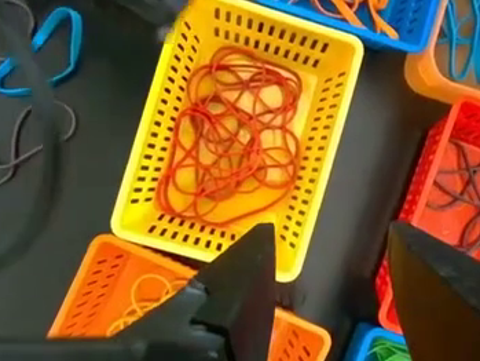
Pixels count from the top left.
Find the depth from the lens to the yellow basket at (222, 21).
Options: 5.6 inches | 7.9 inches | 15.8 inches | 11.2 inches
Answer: 11.2 inches
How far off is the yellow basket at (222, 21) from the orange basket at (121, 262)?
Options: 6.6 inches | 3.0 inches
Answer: 6.6 inches
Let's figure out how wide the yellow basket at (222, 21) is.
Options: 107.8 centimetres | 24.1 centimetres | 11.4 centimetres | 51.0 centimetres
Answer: 11.4 centimetres
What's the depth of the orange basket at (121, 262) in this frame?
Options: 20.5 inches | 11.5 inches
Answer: 11.5 inches
